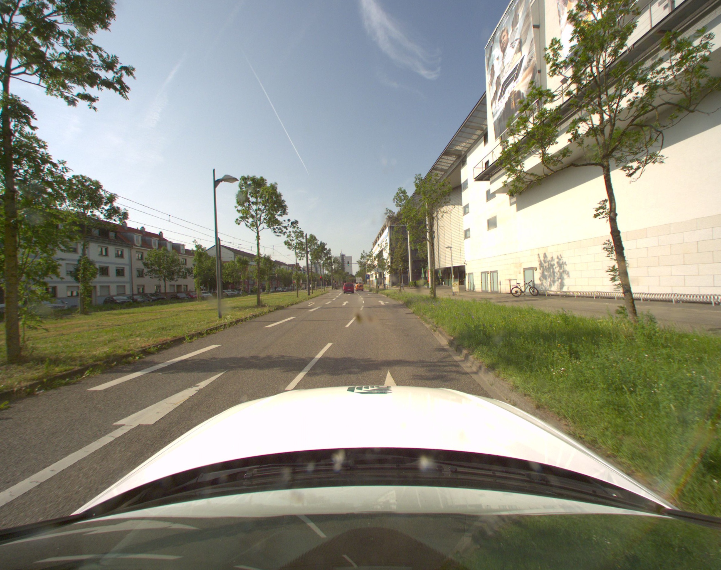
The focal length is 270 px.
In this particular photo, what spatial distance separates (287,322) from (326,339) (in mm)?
3949

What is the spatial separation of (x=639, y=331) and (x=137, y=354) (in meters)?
10.2

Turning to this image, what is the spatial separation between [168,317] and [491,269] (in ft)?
87.7

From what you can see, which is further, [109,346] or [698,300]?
[698,300]

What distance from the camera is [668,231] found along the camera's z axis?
39.8 feet

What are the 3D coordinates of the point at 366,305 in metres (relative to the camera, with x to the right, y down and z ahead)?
(0.04, 1.47, 18.14)

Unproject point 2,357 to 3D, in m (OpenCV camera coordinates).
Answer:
(-6.79, 1.37, 5.04)

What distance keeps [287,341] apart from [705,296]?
52.0 ft

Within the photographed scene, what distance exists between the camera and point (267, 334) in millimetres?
8284

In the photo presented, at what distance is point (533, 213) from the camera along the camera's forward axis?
824 inches

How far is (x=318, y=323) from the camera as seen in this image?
10090 mm

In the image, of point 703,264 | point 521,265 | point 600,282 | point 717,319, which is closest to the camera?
point 717,319

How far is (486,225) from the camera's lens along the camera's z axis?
2803 centimetres

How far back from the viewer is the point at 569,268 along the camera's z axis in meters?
17.7

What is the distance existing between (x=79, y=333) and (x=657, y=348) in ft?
46.7

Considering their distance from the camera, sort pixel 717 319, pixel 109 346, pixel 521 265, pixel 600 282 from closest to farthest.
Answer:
pixel 109 346, pixel 717 319, pixel 600 282, pixel 521 265

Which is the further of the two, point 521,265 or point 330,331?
point 521,265

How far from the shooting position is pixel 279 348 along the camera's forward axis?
636 centimetres

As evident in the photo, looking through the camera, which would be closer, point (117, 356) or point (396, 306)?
point (117, 356)

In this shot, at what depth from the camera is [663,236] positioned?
40.3ft

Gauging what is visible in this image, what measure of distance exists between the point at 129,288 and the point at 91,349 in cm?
5309

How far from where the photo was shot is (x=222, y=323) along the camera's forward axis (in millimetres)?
10009

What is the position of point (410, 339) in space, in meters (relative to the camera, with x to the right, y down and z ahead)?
(1.19, 1.45, 7.13)
